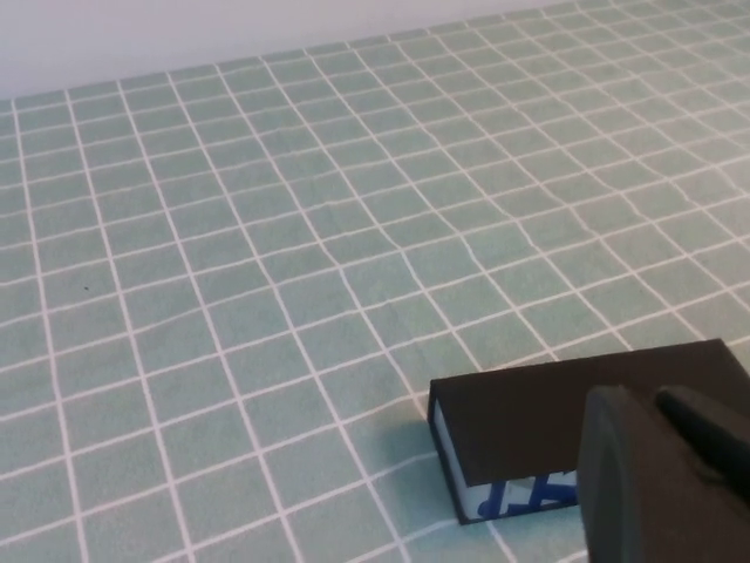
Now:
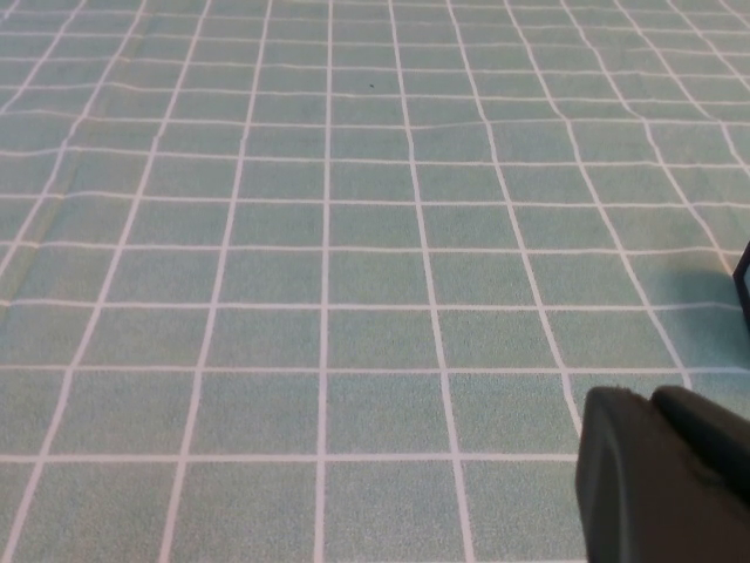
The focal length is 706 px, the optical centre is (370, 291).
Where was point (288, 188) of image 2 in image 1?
[26, 450]
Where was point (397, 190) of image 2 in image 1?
[134, 416]
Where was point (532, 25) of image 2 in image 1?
[229, 165]
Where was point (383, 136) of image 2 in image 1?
[109, 351]
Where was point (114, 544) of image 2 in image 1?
out of view
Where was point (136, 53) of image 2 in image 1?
out of view
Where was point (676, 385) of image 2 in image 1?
[396, 559]
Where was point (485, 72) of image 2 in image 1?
[193, 238]
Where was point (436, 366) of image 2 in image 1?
out of view
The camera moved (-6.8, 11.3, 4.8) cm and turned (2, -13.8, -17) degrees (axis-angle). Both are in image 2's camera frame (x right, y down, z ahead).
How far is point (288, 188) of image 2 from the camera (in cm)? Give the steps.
In image 1: (26, 450)
Lens distortion: small
With the camera's turn undone = (26, 450) rotated by (-2, 13.8, 17) degrees = (183, 385)
Disparity in y = 385 − 188 = 197 px
Pixels from centre = 385 − 291 = 94 px
Depth = (focal length × move down − pixels from centre × move ahead) / disparity = (706 × 11.3 − 94 × 4.8) / 197 = (7977.8 − 451.2) / 197 = 7526.6 / 197 = 38.2 cm
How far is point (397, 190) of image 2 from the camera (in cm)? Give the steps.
In image 1: (134, 416)
Lens distortion: small
With the camera's turn undone = (134, 416) rotated by (-2, 13.8, 17) degrees = (281, 387)
Disparity in y = 387 − 190 = 197 px
Pixels from centre = 387 − 291 = 96 px
Depth = (focal length × move down − pixels from centre × move ahead) / disparity = (706 × 11.3 − 96 × 4.8) / 197 = (7977.8 − 460.8) / 197 = 7517 / 197 = 38.2 cm
